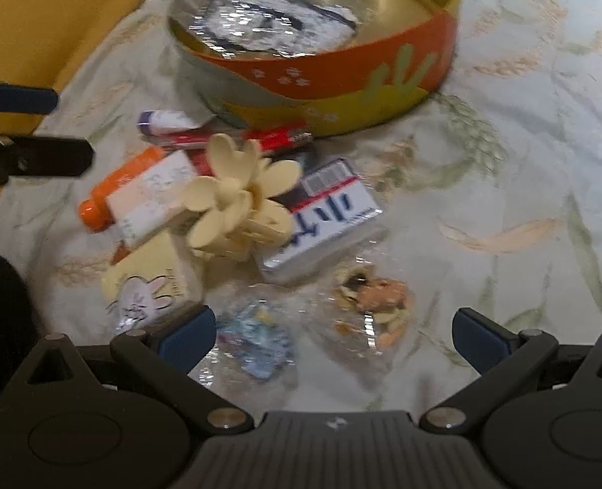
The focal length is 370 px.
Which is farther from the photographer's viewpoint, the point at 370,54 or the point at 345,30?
the point at 345,30

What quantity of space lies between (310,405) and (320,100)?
203 millimetres

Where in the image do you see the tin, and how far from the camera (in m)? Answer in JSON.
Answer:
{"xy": [392, 65], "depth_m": 0.233}

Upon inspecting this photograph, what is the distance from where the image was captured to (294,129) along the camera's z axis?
260 mm

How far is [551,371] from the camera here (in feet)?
0.240

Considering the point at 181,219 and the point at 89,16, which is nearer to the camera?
the point at 181,219

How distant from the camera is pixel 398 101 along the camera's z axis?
267 mm

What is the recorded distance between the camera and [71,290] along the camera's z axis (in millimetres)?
282

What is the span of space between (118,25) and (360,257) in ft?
1.420

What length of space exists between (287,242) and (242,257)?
0.033 meters

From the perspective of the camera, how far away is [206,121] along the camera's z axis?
0.314 m

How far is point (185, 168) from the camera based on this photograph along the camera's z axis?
270mm

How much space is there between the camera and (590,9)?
0.915 ft

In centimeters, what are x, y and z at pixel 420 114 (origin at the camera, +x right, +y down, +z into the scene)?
(9.3, -10.3, 27.3)

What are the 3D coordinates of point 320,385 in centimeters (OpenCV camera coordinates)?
(1.0, 8.4, 21.3)

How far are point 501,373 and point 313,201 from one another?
17.9 centimetres

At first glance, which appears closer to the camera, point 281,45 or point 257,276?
point 257,276

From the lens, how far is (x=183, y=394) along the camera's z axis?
67 millimetres
